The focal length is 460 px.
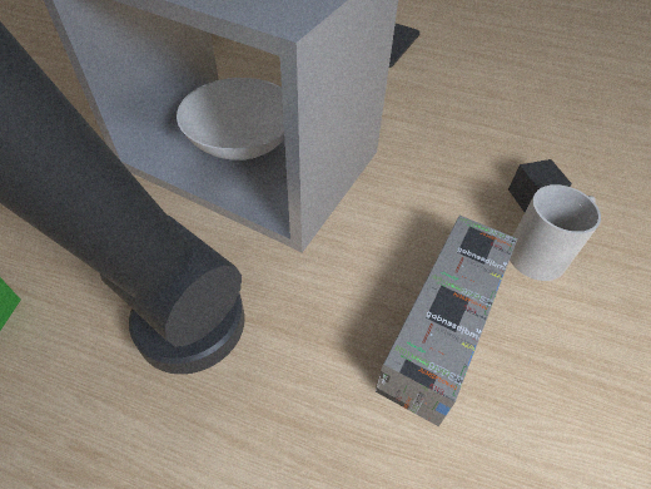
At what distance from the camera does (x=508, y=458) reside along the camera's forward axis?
448mm

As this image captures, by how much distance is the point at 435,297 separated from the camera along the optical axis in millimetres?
474

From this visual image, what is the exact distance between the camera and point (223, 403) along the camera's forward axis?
0.48m

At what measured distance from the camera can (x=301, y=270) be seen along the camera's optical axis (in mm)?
578

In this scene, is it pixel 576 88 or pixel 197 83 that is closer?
pixel 197 83

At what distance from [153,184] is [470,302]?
46.1 centimetres

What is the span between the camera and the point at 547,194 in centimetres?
55.6

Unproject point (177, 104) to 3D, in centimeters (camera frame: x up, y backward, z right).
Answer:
(21.8, -71.8, -23.1)

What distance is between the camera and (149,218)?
0.34 metres

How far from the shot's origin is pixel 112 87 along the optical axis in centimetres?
59.8

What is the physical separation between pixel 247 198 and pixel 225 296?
20.7 centimetres

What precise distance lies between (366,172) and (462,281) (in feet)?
0.87

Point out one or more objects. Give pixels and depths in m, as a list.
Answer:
- bowl (233, 118): 0.722 m
- mug (547, 241): 0.523 m
- block (535, 179): 0.614 m

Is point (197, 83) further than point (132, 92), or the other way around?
point (197, 83)

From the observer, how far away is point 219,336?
483 millimetres

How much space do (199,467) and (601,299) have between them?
0.49m

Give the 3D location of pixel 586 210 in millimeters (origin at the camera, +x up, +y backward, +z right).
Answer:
(41, -541, 312)
